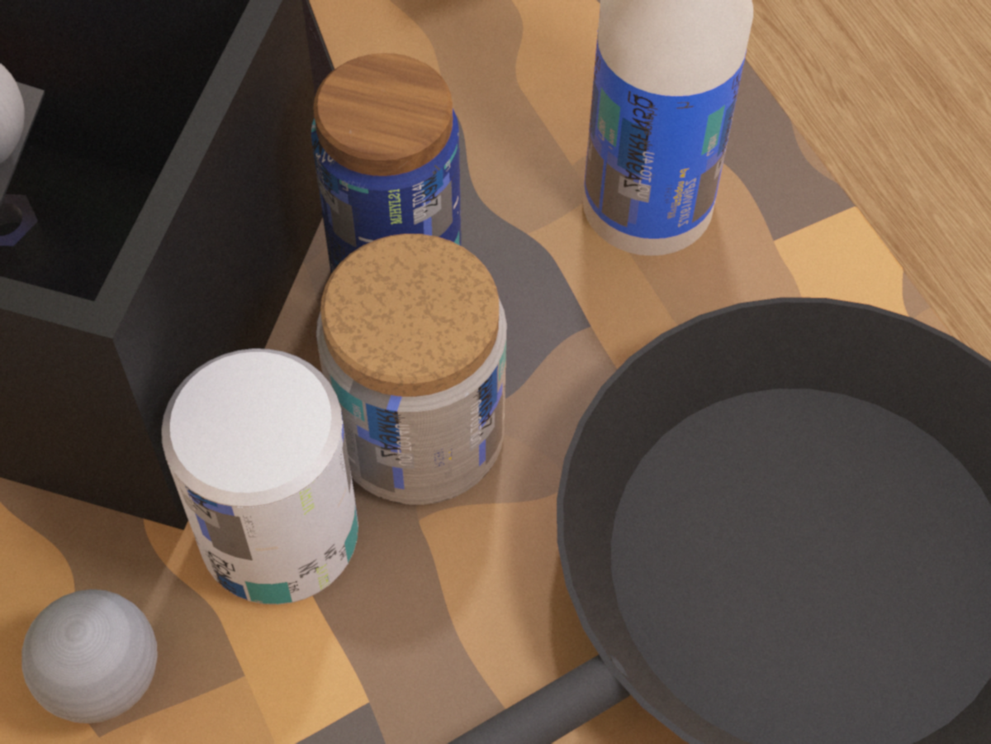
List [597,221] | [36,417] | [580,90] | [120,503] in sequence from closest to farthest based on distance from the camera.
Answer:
1. [36,417]
2. [120,503]
3. [597,221]
4. [580,90]

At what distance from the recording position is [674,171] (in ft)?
2.55

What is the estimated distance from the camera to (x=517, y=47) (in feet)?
2.98

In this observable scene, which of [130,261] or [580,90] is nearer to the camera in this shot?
[130,261]

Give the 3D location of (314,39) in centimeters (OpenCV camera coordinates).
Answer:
(-10.2, -18.6, 90.0)

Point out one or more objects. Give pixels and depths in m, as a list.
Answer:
- jar (386, 153): 0.698 m
- can (263, 474): 0.646 m

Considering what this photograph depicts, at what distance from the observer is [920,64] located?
2092 millimetres

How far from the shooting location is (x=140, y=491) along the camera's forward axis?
729mm

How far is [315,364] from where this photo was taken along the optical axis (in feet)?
2.63

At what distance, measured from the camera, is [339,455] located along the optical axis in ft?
2.18

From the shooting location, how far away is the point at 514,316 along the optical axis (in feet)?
2.68

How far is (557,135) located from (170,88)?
0.21 m

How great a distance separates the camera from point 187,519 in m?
0.75

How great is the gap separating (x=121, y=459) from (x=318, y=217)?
19.3 cm

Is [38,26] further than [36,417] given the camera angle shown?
Yes

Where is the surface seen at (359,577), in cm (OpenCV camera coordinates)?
(-6.3, 9.5, 74.3)

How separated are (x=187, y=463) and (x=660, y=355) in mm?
235

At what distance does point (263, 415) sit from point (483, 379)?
95 mm
